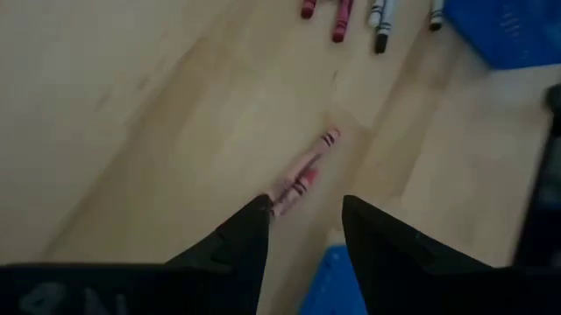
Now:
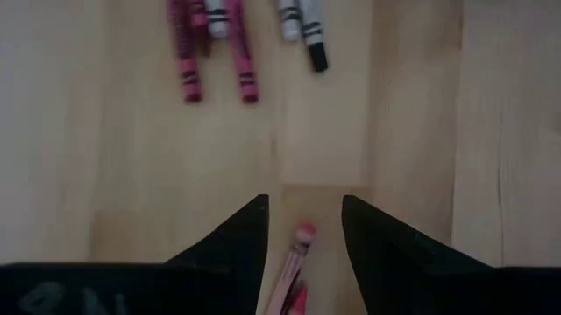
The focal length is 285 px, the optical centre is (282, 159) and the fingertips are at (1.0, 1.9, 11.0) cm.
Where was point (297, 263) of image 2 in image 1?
[322, 149]
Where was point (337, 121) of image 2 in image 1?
[373, 86]
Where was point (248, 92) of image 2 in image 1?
[339, 31]
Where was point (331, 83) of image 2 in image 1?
[378, 65]
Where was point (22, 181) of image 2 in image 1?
out of view
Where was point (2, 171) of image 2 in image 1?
out of view
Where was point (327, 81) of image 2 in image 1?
[376, 63]
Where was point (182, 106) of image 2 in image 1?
[294, 18]
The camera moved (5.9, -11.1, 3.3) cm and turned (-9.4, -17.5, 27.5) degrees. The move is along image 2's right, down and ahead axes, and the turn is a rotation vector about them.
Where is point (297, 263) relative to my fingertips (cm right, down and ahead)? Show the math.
In image 1: (322, 149)
Lens distortion: small
Without the rotation = (322, 149) rotated by (9.4, 17.5, -27.5) degrees = (394, 58)
Disparity in y = 58 - 263 = -205 px
Pixels from centre = 58 - 159 = -101 px
Depth = (focal length * move down - pixels from centre * move ahead) / disparity = (285 * (-11.1) - (-101) * 3.3) / (-205) = (-3163.5 - (-333.3)) / (-205) = -2830.2 / (-205) = 13.8 cm
Right of the camera = (x - centre x) * depth / focal length = (297 - 282) * 13.8 / 285 = 0.7 cm
Down from the camera = (y - centre y) * depth / focal length = (263 - 159) * 13.8 / 285 = 5.0 cm
Offset = (right, down, depth) - fingertips = (0.7, 5.0, 13.8) - (1.0, 1.9, 11.0) = (-0.3, 3.1, 2.8) cm
If I closed now, would that point be between the fingertips? no
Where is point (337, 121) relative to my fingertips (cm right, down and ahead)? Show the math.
In image 1: (373, 86)
Lens distortion: small
Without the rotation = (373, 86) rotated by (9.4, 17.5, -27.5) degrees = (421, -46)
Disparity in y = -46 - 121 = -167 px
Pixels from centre = -46 - 159 = -205 px
Depth = (focal length * move down - pixels from centre * move ahead) / disparity = (285 * (-11.1) - (-205) * 3.3) / (-167) = (-3163.5 - (-676.5)) / (-167) = -2487 / (-167) = 14.9 cm
Right of the camera = (x - centre x) * depth / focal length = (337 - 282) * 14.9 / 285 = 2.9 cm
Down from the camera = (y - centre y) * depth / focal length = (121 - 159) * 14.9 / 285 = -2.0 cm
Offset = (right, down, depth) - fingertips = (2.9, -2.0, 14.9) - (1.0, 1.9, 11.0) = (1.9, -3.9, 3.9) cm
If I closed now, would that point be between the fingertips? no
